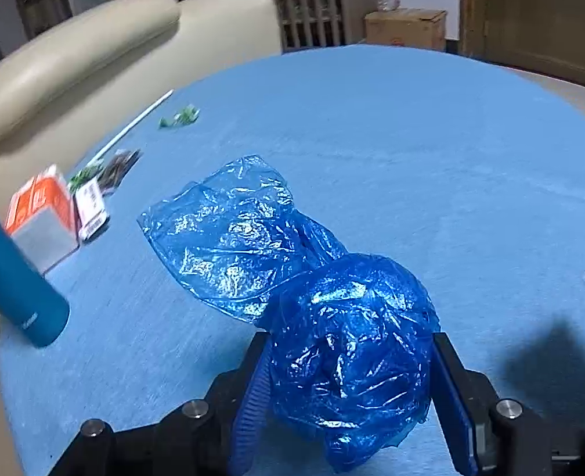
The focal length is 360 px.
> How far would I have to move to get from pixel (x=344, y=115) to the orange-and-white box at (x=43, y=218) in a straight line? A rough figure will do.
39 cm
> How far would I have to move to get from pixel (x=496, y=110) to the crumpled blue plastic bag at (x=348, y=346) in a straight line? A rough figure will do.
45 cm
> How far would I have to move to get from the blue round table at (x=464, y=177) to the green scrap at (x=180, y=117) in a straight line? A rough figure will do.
44 cm
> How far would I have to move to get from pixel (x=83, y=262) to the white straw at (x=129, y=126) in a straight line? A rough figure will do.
35 cm
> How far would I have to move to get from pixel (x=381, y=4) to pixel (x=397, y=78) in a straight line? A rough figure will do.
201 cm
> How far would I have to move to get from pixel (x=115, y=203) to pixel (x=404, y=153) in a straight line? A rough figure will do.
36 cm
